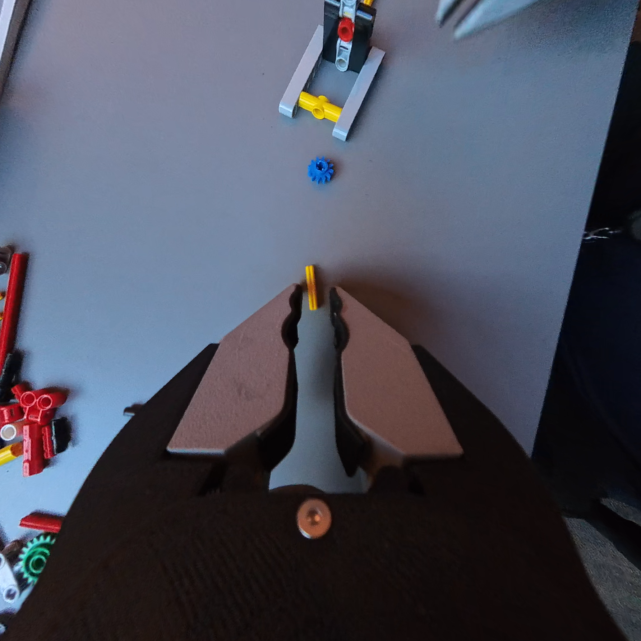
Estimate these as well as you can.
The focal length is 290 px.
The point at (x=150, y=201) lies at roughly 0.155 m from the camera.
The offset in depth of the point at (x=628, y=96) relative to the point at (x=139, y=257) is 0.114 m.
Of the point at (x=456, y=34) and the point at (x=392, y=85), the one with the larger depth is the point at (x=392, y=85).
From the look of it, the point at (x=195, y=291) is 0.153 m from the camera.
Measured from the camera, the point at (x=184, y=335) is 0.152 m away.
Taking depth into account, the point at (x=184, y=335) and the point at (x=150, y=201) are 0.075 m apart.
